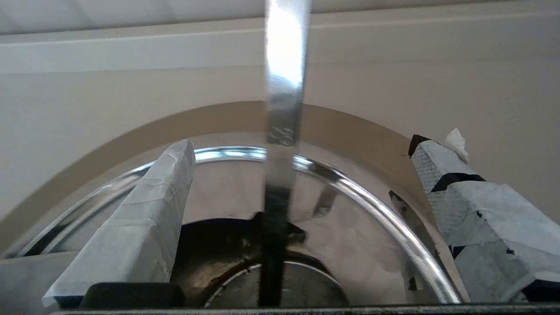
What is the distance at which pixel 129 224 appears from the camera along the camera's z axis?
0.075m

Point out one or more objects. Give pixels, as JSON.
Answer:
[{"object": "handle", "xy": [284, 87]}]
